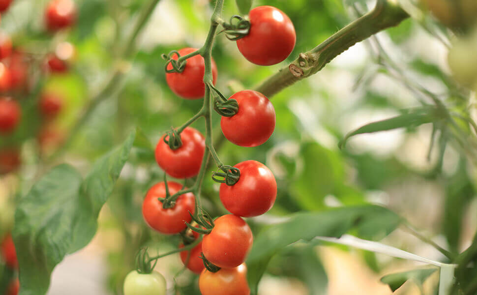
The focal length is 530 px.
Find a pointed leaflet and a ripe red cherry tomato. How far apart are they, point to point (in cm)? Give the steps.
Pointed leaflet: pixel (397, 122), depth: about 27.3 cm
Ripe red cherry tomato: pixel (268, 37), depth: about 25.2 cm
Difference in the image plane: about 7.8 cm
Depth difference = 27.3 - 25.2 = 2.1 cm
Distance = sqrt(difference in the image plane^2 + depth difference^2) = sqrt(7.8^2 + 2.1^2) = 8.1 cm
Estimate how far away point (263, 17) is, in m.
0.252
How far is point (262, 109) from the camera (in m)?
0.262
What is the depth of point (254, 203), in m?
0.267
